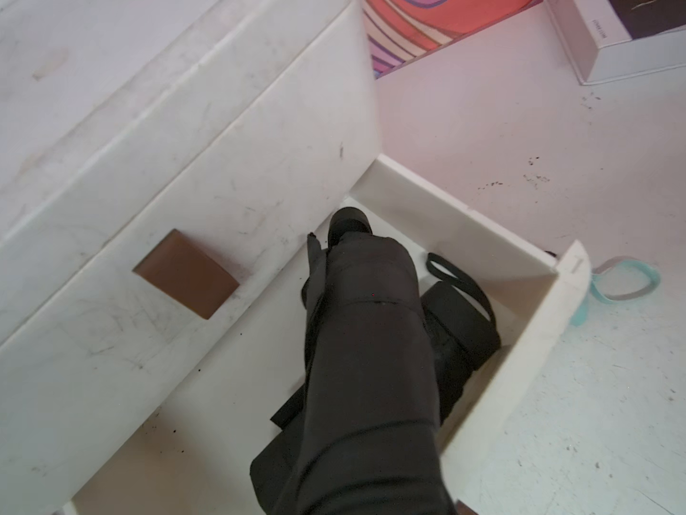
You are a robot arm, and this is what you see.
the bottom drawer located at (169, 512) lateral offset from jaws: Left by 12 cm
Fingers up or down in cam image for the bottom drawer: Down
